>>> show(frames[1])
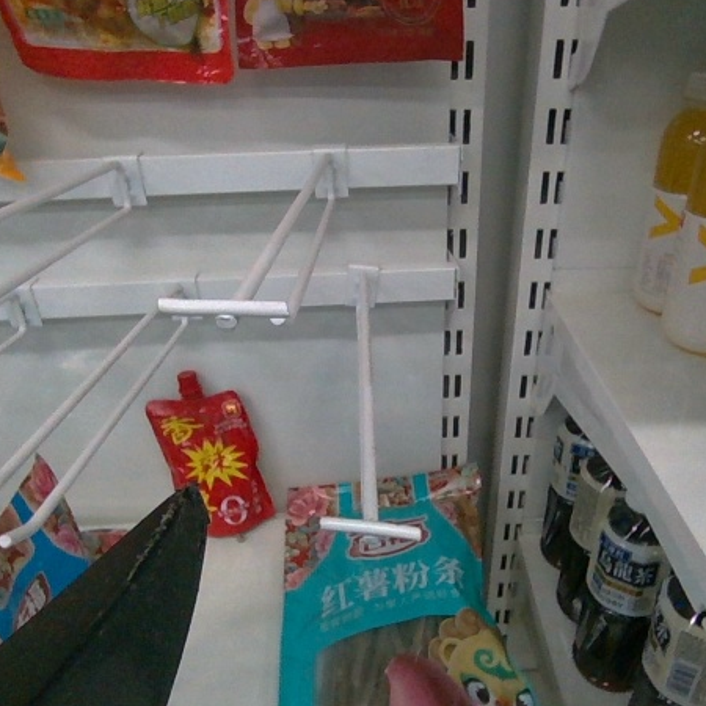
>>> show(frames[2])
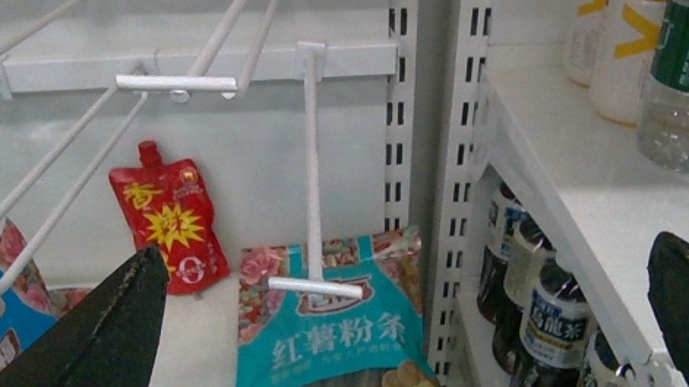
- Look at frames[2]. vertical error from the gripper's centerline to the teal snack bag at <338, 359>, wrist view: Down 0.352m.
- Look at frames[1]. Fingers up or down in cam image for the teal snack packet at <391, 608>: Down.
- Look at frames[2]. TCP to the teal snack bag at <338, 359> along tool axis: 0.264m.
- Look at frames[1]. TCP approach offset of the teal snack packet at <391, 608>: 0.264m.
